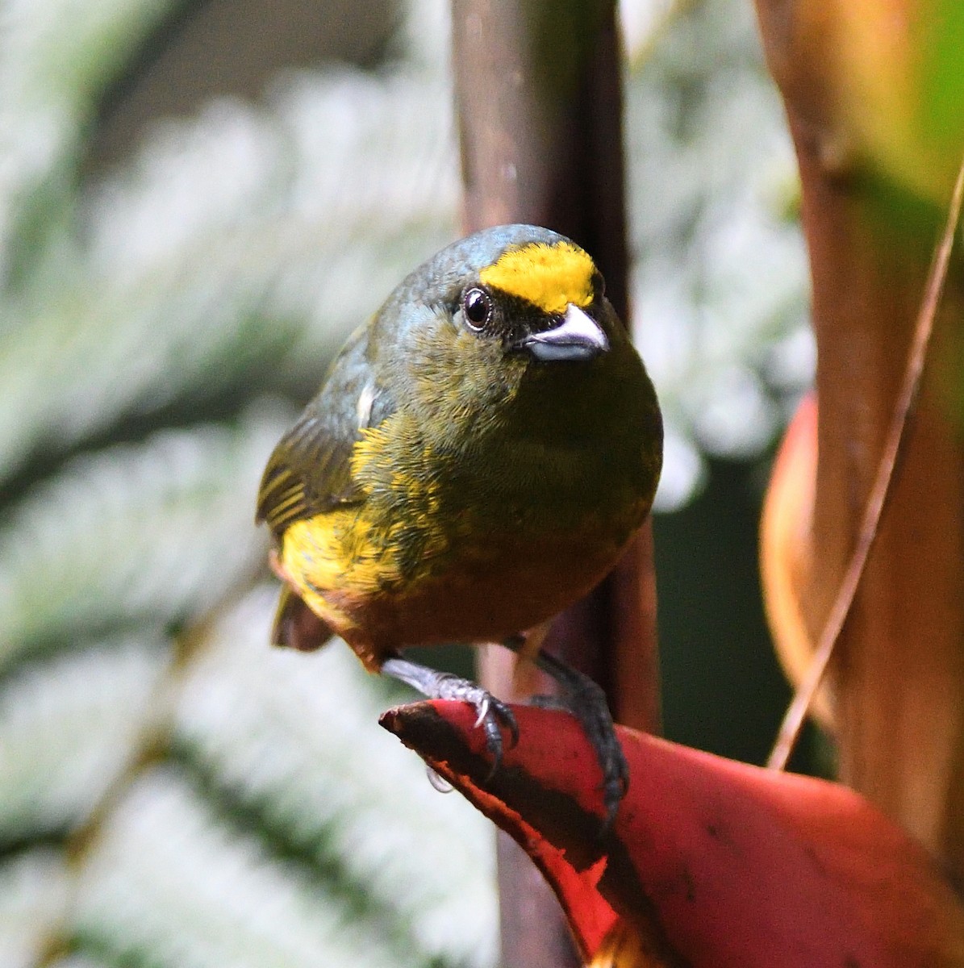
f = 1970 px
the bird at <469, 471> camera range:
10.6 inches
the bird at <469, 471> width:
2.0 inches
